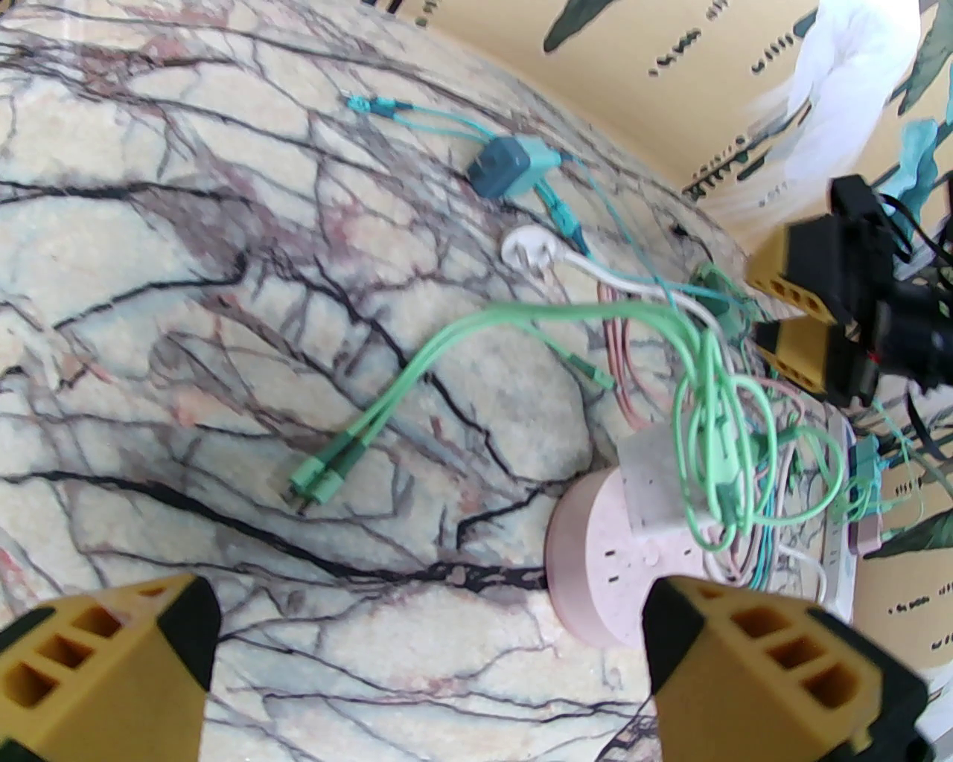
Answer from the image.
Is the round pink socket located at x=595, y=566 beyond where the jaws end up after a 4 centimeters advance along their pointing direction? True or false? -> True.
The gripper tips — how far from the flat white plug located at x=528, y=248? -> 22.5 centimeters.
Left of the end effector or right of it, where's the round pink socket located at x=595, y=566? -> Right.
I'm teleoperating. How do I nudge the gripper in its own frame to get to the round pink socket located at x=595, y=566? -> 8.0 centimeters to the right, 8.8 centimeters down, 7.4 centimeters forward.
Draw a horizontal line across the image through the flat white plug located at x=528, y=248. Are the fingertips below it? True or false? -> True.
